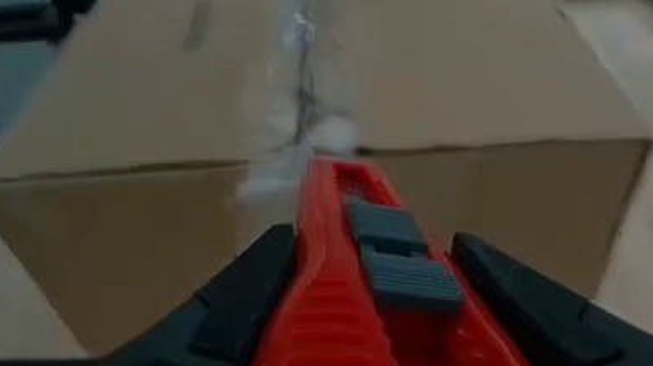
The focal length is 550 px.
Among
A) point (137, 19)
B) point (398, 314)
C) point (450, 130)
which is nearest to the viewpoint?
point (398, 314)

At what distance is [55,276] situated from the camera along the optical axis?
302 millimetres

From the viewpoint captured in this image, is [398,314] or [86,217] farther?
[86,217]

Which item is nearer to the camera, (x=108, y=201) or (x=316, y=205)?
(x=316, y=205)

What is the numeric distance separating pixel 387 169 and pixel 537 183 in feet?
0.230

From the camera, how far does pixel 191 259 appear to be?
29.3cm

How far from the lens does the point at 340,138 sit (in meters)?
0.255

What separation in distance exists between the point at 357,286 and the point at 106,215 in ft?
0.739

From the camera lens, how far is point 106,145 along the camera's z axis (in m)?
0.271

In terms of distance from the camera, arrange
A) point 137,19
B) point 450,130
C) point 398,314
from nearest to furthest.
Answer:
1. point 398,314
2. point 450,130
3. point 137,19

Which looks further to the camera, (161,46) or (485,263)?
(161,46)

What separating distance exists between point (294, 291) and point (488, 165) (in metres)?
0.190

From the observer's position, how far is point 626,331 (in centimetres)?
6.9

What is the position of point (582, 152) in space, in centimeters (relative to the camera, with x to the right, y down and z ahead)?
(11.3, -1.4, 24.5)

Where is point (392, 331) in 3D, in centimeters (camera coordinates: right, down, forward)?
(0.9, 2.1, 7.9)

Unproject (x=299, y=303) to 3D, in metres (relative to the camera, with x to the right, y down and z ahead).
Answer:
(-0.003, 0.015, 0.071)

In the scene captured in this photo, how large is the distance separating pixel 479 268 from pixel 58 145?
24.6cm

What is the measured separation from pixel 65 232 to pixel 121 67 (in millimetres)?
105

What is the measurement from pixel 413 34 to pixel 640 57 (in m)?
0.398

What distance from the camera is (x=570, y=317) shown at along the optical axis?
0.235 ft

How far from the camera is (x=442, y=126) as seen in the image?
10.02 inches

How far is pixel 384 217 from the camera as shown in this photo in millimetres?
99

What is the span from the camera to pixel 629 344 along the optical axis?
0.065 meters
